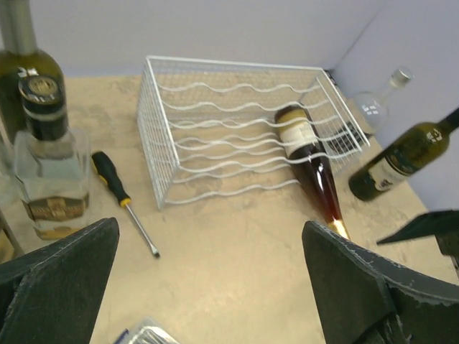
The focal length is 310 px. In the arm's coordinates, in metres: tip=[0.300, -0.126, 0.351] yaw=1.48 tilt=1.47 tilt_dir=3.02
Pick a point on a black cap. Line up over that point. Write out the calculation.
Black cap: at (42, 95)
Where the gripper would land: (136, 329)
Error right in the image ~ -0.117 m
Error up in the image ~ 0.115 m
Image right, in the arm's axes = (cos(yaw), sin(yaw)) = (cos(1.48), sin(1.48)) = (0.091, 0.996)
Image up, in the arm's axes = (-sin(yaw), cos(yaw)) = (-0.996, 0.091)
Move = error right * image right + error up * image up = -0.117 * (0.091, 0.996) + 0.115 * (-0.996, 0.091) = (-0.125, -0.106) m
Target = tip + move = (0.300, -0.126) + (-0.125, -0.106) = (0.175, -0.232) m
Distance to move = sqrt((-0.125)**2 + (-0.106)**2) = 0.164 m
Lined up to begin with (within 0.02 m)? 0.164 >= 0.02, so no
